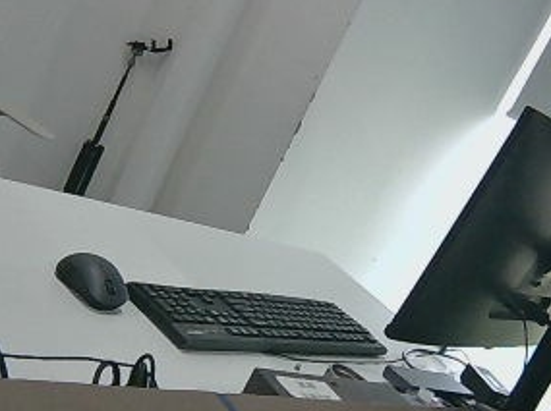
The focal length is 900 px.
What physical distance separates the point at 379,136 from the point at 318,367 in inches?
58.85

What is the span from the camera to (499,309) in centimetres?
120.7

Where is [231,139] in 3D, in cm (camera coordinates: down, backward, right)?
(-18.9, -261.2, -12.8)

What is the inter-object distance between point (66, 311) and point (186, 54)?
170.3 centimetres

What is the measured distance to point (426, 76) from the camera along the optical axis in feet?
8.757

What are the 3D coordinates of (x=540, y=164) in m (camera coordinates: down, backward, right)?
(-0.049, -1.074, 0.318)

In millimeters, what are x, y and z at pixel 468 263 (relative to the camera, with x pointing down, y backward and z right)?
(71, -1083, 235)

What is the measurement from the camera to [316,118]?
2473 millimetres

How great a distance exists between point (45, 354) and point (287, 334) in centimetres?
41.8

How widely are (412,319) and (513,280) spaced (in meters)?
0.201

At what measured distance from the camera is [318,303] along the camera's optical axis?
4.780ft

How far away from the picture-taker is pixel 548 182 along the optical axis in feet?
3.639

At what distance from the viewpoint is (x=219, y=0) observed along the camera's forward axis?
2615 mm

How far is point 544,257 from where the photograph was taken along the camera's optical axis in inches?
47.95

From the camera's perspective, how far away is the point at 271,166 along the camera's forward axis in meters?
2.487

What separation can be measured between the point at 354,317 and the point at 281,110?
1082 millimetres

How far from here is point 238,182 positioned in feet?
8.412
